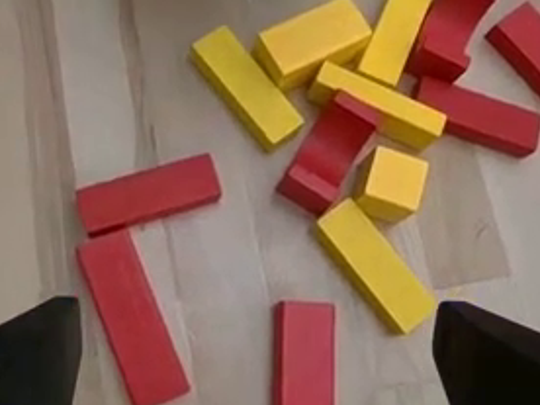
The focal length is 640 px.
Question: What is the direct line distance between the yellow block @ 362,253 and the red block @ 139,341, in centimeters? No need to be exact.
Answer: The distance separating the yellow block @ 362,253 and the red block @ 139,341 is roughly 13 cm.

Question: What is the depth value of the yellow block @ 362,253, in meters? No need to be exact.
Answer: Measured from the camera, the yellow block @ 362,253 is 0.34 m away.

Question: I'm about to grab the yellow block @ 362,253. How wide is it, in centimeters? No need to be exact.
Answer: The true width of the yellow block @ 362,253 is 3 cm.

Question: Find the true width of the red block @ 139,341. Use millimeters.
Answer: A grasp on the red block @ 139,341 requires a jaw opening of about 28 mm.

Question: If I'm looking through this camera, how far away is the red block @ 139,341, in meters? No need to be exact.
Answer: From the viewpoint of this photo, the red block @ 139,341 is 0.32 m away.

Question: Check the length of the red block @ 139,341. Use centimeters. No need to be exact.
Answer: The real-world length of the red block @ 139,341 comes to approximately 9 cm.

